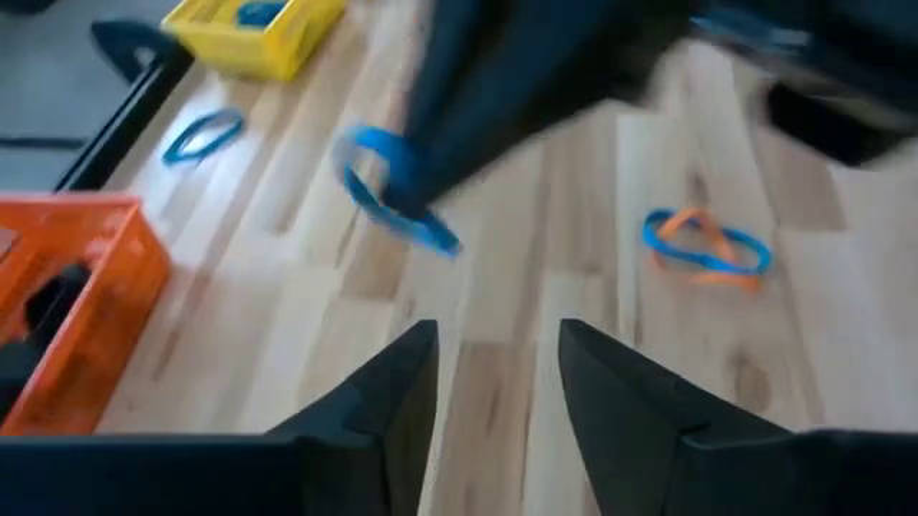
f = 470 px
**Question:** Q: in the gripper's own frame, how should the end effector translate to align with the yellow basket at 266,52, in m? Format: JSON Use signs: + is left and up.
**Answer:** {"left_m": 0.179, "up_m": 0.089}

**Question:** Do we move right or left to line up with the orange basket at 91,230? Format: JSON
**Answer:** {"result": "left"}

